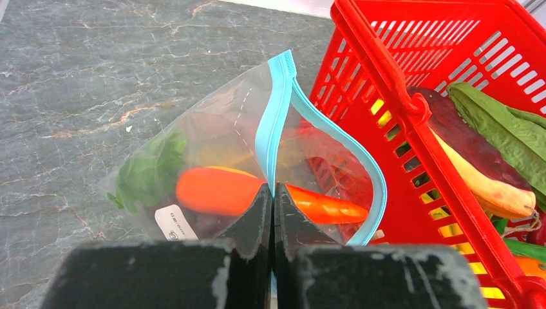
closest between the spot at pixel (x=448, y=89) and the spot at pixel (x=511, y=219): the spot at pixel (x=511, y=219)
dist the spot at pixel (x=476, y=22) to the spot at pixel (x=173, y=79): 18.5 inches
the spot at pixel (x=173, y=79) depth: 17.9 inches
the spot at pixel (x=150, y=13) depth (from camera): 19.9 inches
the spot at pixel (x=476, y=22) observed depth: 15.9 inches
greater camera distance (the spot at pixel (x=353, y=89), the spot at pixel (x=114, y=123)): the spot at pixel (x=114, y=123)
